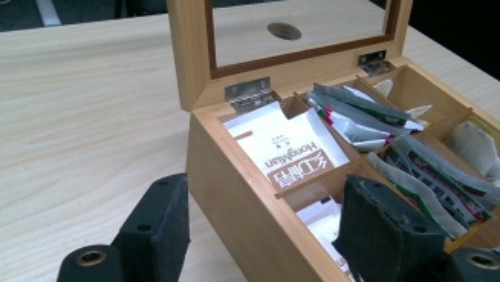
Determine the physical width of the hinge near 248,95. A rough figure will do.
Answer:
20 millimeters.
The hinge near 248,95 is how far from the camera? A rough figure will do.
Answer:
230 millimeters.
